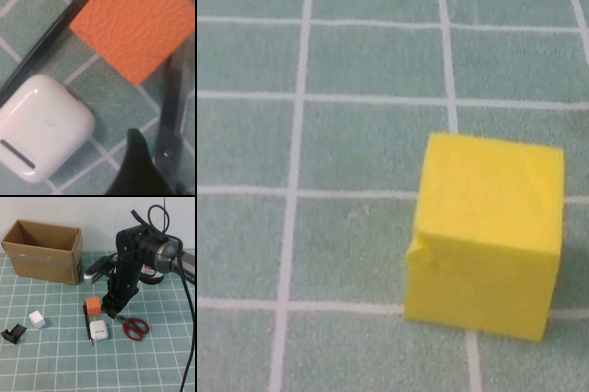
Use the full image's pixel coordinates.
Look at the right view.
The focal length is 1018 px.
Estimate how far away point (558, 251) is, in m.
0.235
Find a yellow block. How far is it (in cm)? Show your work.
Position in the image: (486, 236)
Opposite edges: (470, 329), (504, 141)
Apparent span = sqrt((504 - 470)**2 + (329 - 141)**2) = 191 px
Actual span ~ 4.8 cm
Distance from the camera = focal length * actual span / apparent span = 1018 * 4.8 / 191 = 25.6 cm
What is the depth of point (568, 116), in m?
0.321
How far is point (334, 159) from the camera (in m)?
0.304
